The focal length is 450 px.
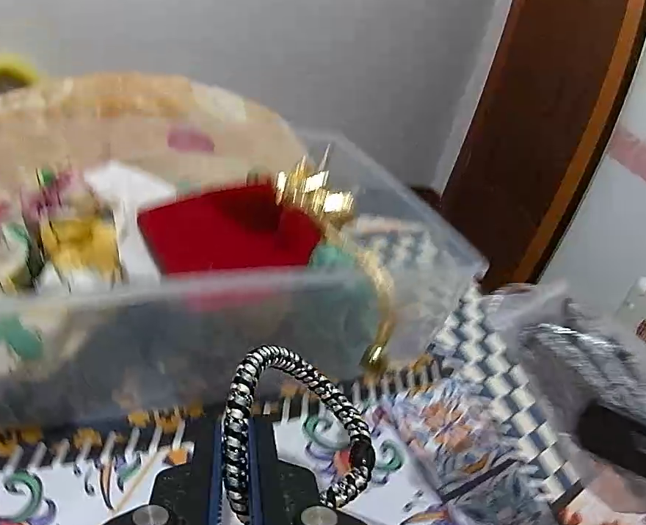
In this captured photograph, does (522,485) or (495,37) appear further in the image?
(495,37)

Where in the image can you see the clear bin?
(105, 349)

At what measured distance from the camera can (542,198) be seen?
193.0 centimetres

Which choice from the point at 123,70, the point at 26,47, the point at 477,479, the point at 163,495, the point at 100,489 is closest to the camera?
the point at 163,495

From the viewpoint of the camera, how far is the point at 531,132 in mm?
1951

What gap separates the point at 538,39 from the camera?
1836mm

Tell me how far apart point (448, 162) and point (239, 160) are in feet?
7.664

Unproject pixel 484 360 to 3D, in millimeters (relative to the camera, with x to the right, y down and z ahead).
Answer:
(110, 62, 284)

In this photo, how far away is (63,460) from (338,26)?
1.849m

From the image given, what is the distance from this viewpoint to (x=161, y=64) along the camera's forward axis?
4.586 ft

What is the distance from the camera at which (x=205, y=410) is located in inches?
7.41

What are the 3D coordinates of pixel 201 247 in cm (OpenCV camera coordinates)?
(-5.1, -0.7, 18.7)

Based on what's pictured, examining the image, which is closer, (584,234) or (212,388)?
(212,388)

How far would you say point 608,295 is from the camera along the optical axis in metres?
1.162

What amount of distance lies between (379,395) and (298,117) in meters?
1.755

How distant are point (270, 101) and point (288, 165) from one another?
1.533 m

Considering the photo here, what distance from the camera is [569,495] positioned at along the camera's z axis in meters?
0.211

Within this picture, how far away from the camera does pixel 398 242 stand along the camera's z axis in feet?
0.885
